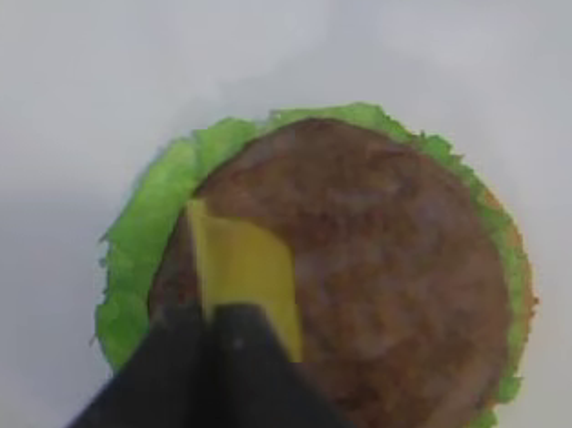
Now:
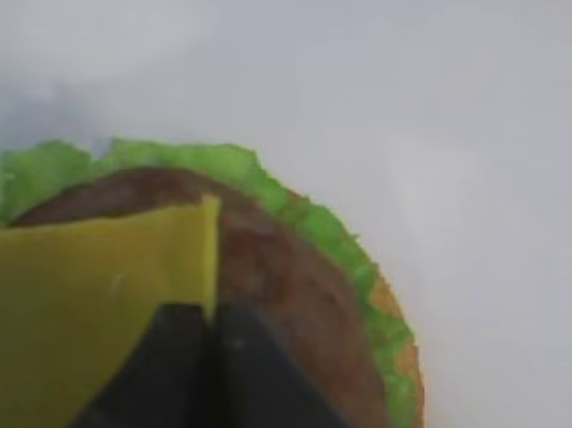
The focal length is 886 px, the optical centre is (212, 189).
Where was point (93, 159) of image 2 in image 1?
[258, 126]
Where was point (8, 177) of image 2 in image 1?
[197, 148]
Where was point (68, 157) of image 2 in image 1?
[239, 128]
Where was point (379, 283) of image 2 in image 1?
[484, 189]
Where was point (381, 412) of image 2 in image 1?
[498, 268]
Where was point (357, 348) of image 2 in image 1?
[474, 223]
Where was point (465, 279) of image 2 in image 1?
[552, 186]
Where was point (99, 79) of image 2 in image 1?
[248, 75]
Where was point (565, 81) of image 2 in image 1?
out of view
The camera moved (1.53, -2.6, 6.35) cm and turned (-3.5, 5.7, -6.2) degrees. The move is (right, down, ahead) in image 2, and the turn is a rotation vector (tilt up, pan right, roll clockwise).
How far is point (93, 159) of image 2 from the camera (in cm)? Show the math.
Match in image 1: (258, 126)
Lens distortion: small
Corrected for the turn = (258, 126) rotated by (3.5, -5.7, 6.2) degrees = (179, 72)
Disparity in y = 72 - 159 = -87 px
Pixels from centre = 72 - 189 = -117 px
Depth = (focal length * move down - pixels from centre * move ahead) / disparity = (886 * (-2.6) - (-117) * 6.35) / (-87) = (-2303.6 - (-742.95)) / (-87) = -1560.65 / (-87) = 17.9 cm
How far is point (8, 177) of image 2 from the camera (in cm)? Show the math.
Match in image 1: (197, 148)
Lens distortion: small
Corrected for the turn = (197, 148) rotated by (3.5, -5.7, 6.2) degrees = (116, 87)
Disparity in x = 116 - 8 = 108 px
Pixels from centre = 116 - 212 = -96 px
Depth = (focal length * move right - pixels from centre * move ahead) / disparity = (886 * 1.53 - (-96) * 6.35) / 108 = (1355.58 - (-609.6)) / 108 = 1965.18 / 108 = 18.2 cm
